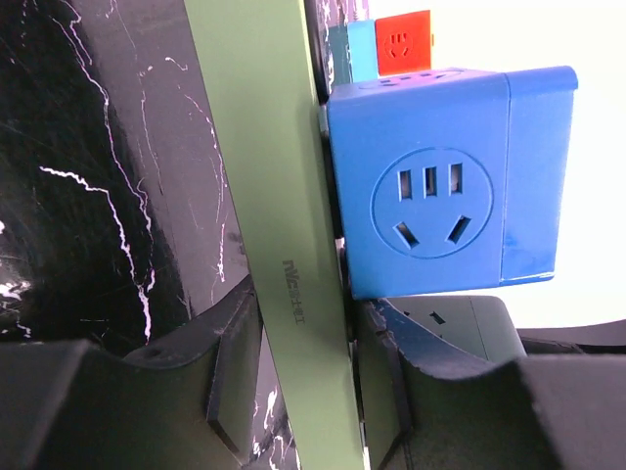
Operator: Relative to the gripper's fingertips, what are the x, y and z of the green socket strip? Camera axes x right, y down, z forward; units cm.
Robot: (-1.4, -6.7, -5.6)
